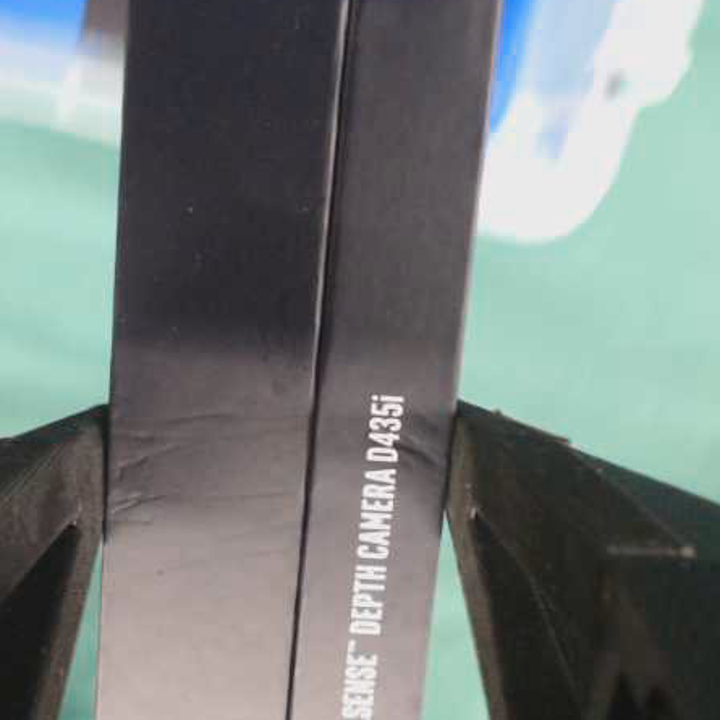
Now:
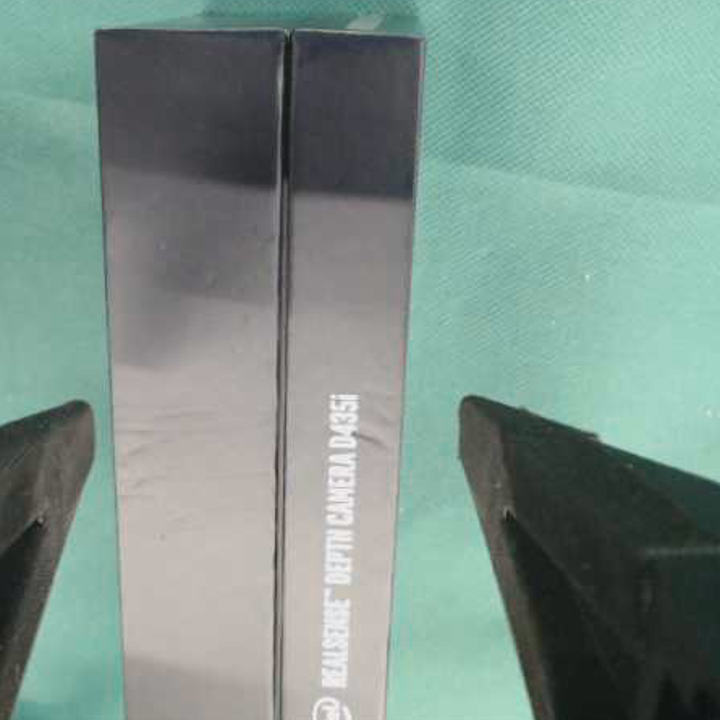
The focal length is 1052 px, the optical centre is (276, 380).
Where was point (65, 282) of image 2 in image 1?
hidden
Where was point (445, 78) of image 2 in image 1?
hidden
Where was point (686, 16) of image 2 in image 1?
hidden
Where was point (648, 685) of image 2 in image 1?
on the gripper
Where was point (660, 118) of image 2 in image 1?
hidden
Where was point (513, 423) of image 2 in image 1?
on the gripper
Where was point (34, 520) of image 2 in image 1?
on the gripper
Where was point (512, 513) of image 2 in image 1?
on the gripper
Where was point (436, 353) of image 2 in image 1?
hidden
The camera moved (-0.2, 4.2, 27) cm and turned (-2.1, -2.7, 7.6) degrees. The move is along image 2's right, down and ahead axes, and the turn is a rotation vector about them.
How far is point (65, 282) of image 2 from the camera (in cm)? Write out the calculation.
In image 1: hidden, so can't triangulate
Estimated depth ≈ 27.6 cm
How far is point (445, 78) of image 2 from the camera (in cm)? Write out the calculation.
In image 1: hidden, so can't triangulate
Estimated depth ≈ 25.0 cm
